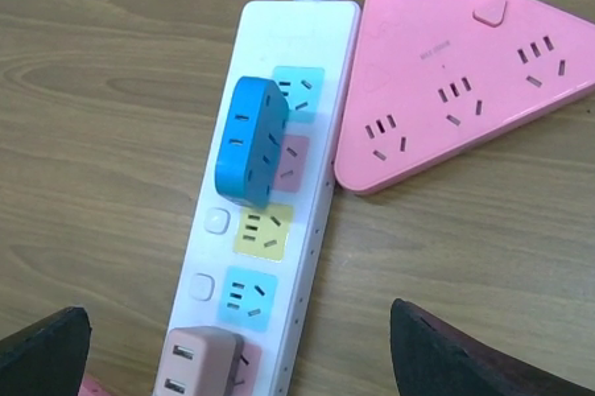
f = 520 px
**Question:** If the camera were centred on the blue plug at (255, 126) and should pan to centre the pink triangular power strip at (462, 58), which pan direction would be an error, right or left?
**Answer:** Left

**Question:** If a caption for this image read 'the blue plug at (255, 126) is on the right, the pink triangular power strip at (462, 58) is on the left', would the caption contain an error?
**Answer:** Yes

